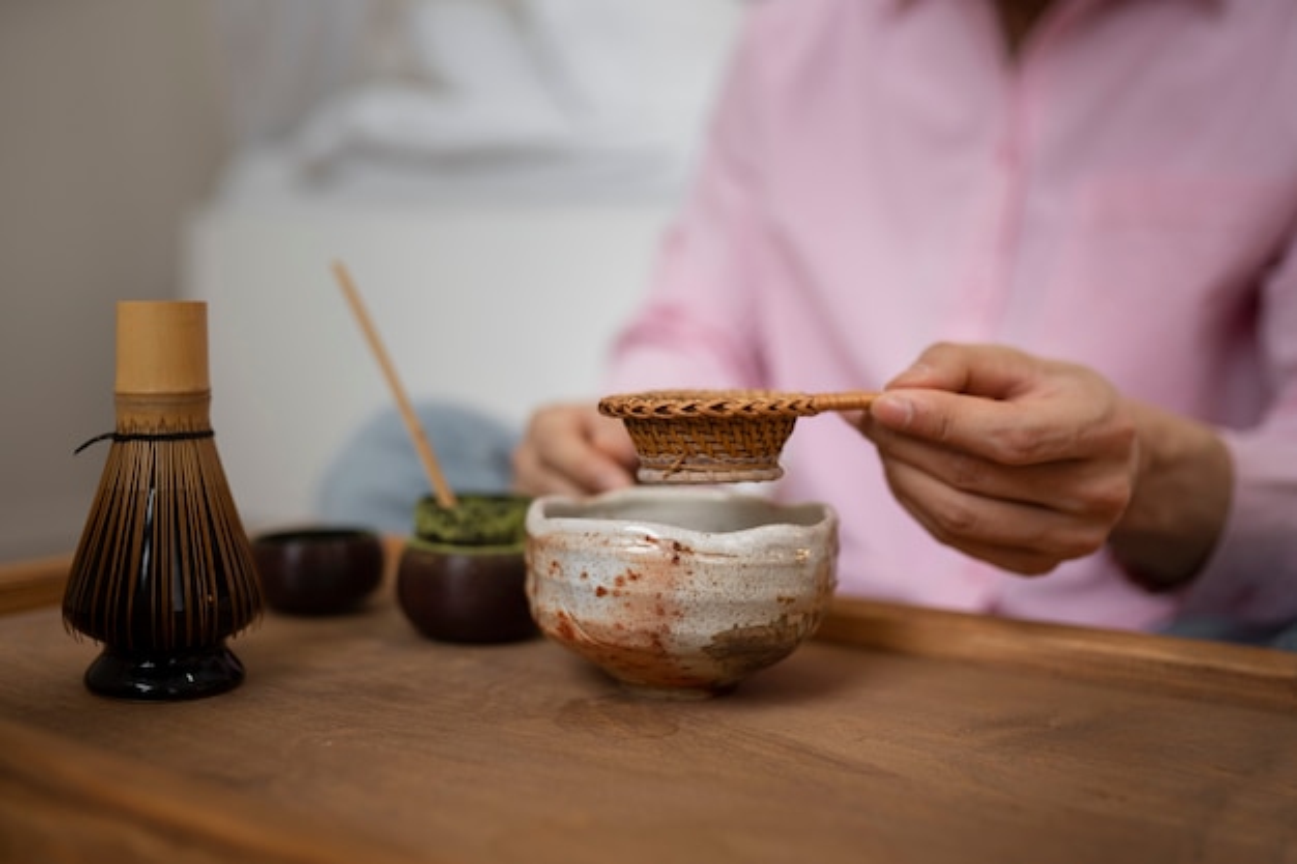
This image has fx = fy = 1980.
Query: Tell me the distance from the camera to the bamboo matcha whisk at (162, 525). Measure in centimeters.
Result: 74.4 cm
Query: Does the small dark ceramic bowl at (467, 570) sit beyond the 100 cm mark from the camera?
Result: no
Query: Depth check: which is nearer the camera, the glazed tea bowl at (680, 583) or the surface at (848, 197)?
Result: the glazed tea bowl at (680, 583)
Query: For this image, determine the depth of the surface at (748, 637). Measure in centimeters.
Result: 75.2 cm
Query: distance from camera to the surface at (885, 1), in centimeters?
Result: 120.6 cm
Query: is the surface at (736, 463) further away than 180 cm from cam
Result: no
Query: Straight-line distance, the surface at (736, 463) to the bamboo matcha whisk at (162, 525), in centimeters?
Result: 21.7 cm
